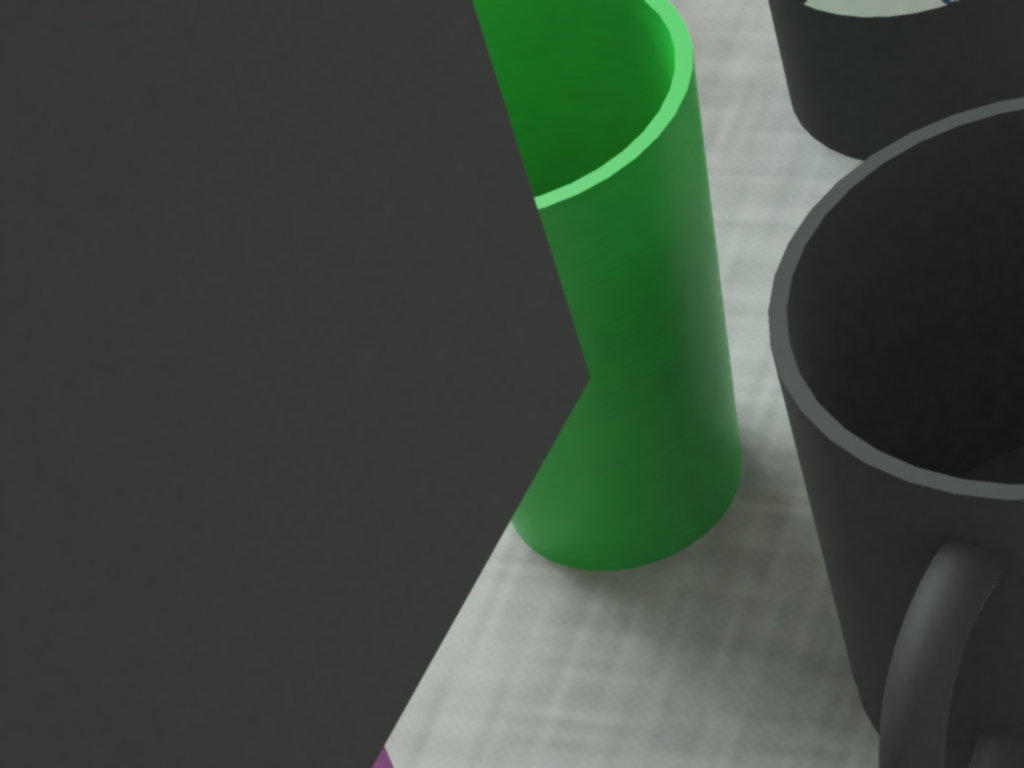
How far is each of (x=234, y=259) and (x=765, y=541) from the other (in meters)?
0.255

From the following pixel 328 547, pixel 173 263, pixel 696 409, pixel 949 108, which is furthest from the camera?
pixel 949 108

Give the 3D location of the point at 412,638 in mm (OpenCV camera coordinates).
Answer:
(-12, 31, 367)

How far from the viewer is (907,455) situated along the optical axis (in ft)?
1.768

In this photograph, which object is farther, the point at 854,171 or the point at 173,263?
the point at 854,171

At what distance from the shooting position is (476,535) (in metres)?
0.378

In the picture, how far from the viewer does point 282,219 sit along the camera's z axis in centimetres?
32.5

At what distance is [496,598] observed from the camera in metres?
0.564

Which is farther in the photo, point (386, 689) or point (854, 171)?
point (854, 171)

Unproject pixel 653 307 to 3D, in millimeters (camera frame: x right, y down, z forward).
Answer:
(24, -13, 513)

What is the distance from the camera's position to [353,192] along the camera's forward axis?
0.338m

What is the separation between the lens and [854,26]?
0.597 m

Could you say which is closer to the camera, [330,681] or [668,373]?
[330,681]

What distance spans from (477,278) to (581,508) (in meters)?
0.184

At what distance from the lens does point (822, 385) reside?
19.77 inches

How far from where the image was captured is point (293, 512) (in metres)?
0.337

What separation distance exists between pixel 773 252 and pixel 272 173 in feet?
0.985

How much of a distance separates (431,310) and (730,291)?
0.834 feet

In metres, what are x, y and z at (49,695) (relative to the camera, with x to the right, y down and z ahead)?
(-0.046, 0.031, 0.300)

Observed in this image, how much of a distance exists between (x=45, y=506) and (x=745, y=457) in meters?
0.294

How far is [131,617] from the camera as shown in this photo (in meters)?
0.311

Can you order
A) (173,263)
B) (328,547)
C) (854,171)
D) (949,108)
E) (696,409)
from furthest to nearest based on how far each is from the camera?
(949,108)
(696,409)
(854,171)
(328,547)
(173,263)

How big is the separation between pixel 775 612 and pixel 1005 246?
8.0cm
